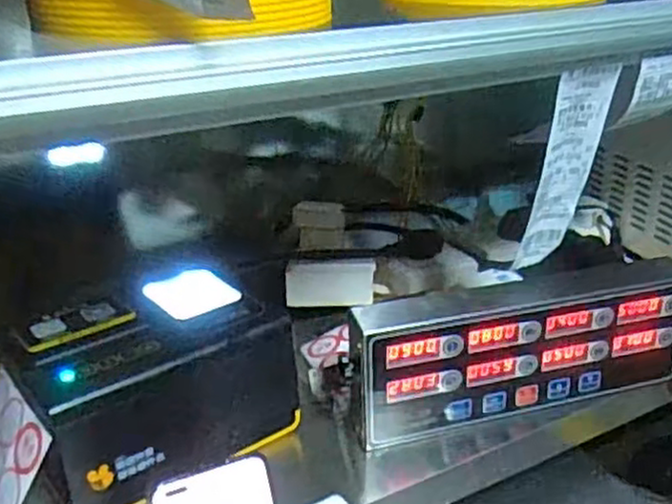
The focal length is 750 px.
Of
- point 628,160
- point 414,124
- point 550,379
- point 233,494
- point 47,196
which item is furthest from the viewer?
point 47,196

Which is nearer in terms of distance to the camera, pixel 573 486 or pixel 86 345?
pixel 86 345

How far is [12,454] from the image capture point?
1.681ft

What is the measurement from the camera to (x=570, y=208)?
1.849ft

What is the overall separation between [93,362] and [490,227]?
451 mm

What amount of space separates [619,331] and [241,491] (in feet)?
1.126

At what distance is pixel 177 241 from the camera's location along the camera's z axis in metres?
1.089

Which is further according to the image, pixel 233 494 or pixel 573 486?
pixel 573 486

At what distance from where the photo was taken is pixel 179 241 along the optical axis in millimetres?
1091

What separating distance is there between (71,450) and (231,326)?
13.9 centimetres

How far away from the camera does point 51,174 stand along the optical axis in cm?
103.7

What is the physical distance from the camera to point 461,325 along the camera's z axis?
0.574m

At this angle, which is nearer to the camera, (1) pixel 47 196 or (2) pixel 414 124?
(2) pixel 414 124

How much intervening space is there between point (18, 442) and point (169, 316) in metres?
0.133

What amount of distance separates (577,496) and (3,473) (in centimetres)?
45.1

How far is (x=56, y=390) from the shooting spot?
50.1 cm

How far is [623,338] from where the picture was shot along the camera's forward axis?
2.036ft

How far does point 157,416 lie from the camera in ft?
1.746

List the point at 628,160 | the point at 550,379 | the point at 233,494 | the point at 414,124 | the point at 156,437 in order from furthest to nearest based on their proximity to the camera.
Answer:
the point at 414,124 > the point at 628,160 > the point at 550,379 > the point at 156,437 > the point at 233,494

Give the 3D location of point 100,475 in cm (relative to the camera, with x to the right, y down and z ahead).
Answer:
(-15.8, 15.1, 51.6)

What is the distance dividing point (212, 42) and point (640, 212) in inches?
23.89

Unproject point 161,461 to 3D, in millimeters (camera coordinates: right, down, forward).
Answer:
(-124, 149, 543)

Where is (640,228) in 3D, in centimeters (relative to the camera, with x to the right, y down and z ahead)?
(34.8, -2.7, 83.2)
